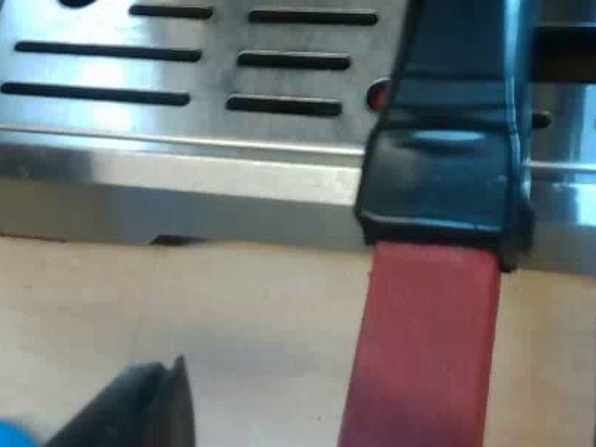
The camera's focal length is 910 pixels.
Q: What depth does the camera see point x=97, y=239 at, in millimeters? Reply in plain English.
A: Looking through the camera, point x=97, y=239 is about 319 mm away.
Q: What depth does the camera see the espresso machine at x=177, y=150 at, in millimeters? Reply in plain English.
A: Looking through the camera, the espresso machine at x=177, y=150 is about 278 mm away.
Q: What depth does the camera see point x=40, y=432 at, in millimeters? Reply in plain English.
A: Looking through the camera, point x=40, y=432 is about 320 mm away.
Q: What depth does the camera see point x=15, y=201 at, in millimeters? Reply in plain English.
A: Looking through the camera, point x=15, y=201 is about 308 mm away.
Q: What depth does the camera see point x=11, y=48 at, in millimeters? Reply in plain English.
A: Looking through the camera, point x=11, y=48 is about 309 mm away.
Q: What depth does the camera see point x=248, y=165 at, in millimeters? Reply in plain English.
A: Looking through the camera, point x=248, y=165 is about 271 mm away.
